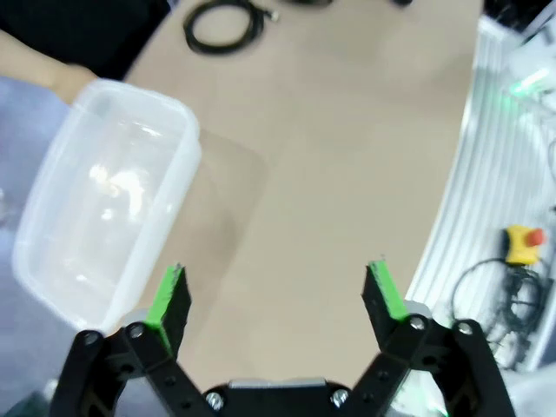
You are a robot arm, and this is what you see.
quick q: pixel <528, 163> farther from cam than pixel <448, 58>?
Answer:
yes
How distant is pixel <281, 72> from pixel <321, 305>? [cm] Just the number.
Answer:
38
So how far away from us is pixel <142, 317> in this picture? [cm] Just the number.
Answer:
10
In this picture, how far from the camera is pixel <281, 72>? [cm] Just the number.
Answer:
50
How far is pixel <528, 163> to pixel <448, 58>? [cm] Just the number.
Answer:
37
